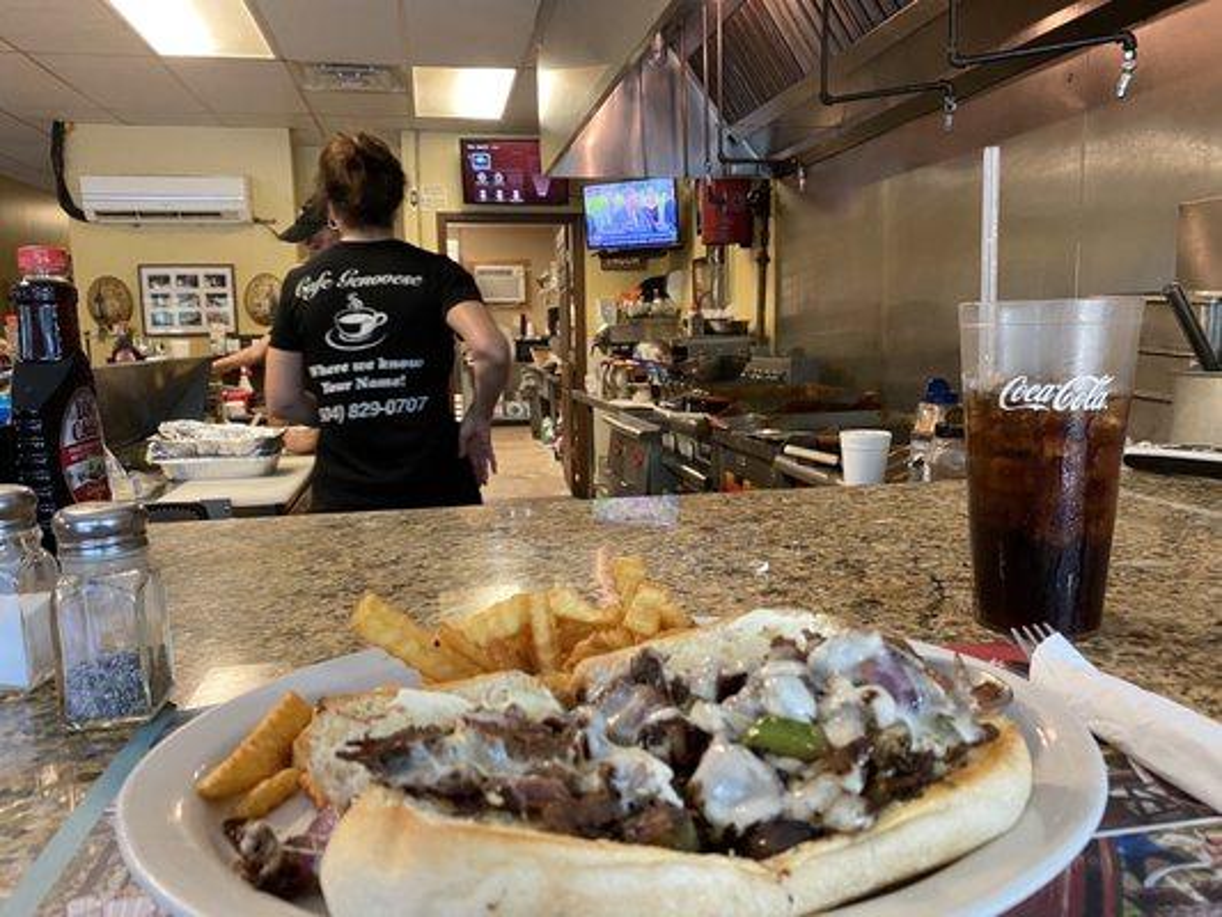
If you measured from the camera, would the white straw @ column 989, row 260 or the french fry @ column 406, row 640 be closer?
french fry
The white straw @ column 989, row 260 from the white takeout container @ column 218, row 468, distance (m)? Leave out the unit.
1.156
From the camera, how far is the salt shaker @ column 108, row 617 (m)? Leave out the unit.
0.615
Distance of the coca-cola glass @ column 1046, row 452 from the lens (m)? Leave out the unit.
0.661
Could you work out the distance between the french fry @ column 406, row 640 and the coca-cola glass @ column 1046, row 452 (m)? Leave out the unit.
0.331
